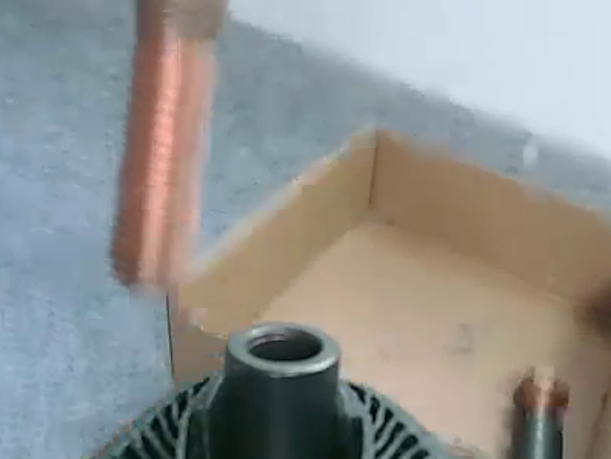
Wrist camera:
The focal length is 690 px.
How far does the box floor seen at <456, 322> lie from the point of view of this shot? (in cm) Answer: 31.3 centimetres
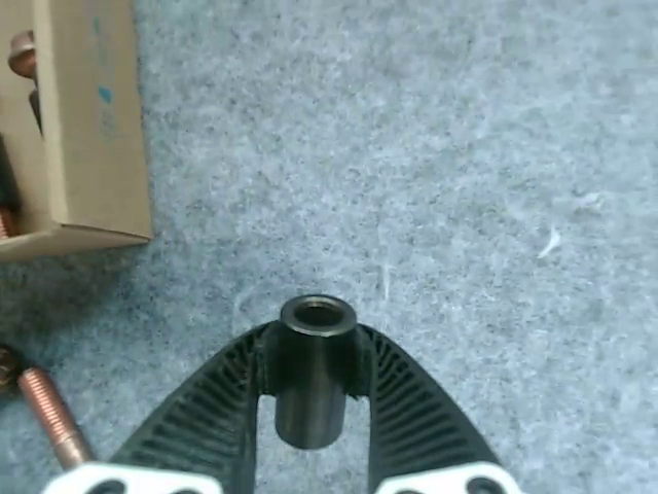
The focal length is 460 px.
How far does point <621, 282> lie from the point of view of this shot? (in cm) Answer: 16.1 centimetres
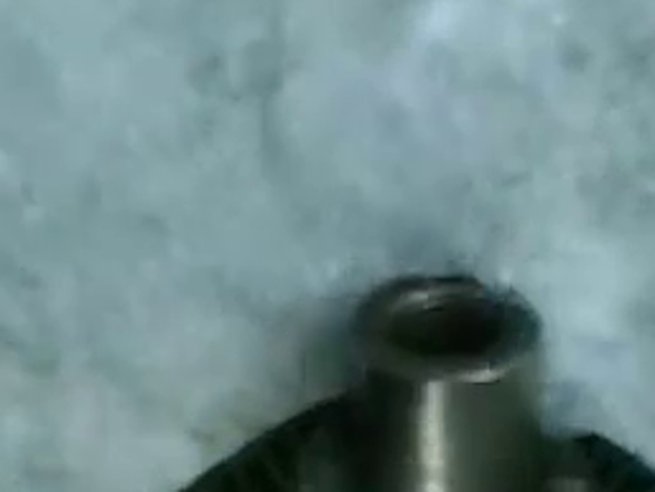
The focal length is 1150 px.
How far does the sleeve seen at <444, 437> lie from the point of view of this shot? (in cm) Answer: 11.0 centimetres
